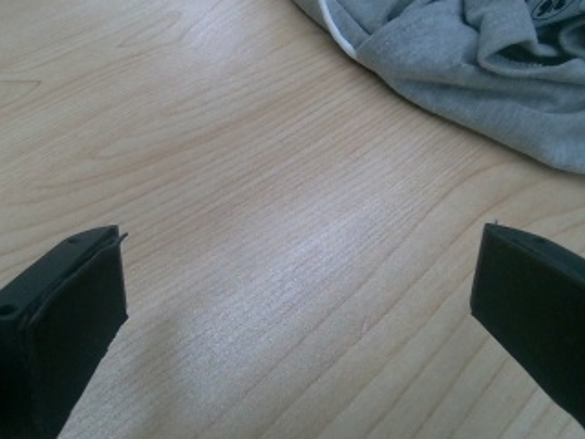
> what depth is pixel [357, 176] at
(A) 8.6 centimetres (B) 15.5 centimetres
(B) 15.5 centimetres
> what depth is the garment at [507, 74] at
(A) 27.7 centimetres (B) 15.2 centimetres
(B) 15.2 centimetres
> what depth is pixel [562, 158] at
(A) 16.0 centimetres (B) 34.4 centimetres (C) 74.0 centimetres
(A) 16.0 centimetres
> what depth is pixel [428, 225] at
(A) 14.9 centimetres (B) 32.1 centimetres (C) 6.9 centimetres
(A) 14.9 centimetres
